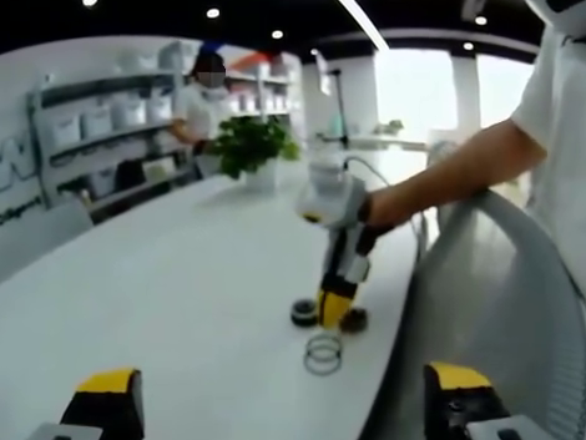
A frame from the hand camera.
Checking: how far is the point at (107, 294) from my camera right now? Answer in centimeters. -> 43.8 centimeters, roughly.
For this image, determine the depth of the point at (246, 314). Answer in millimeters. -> It's roughly 371 millimeters from the lens.
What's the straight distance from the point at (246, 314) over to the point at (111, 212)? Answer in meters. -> That's roughly 2.518 meters.
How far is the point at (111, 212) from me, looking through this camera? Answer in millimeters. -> Looks like 2192 millimeters.
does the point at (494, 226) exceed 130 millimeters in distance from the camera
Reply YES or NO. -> YES
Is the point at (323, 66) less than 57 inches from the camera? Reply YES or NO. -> NO
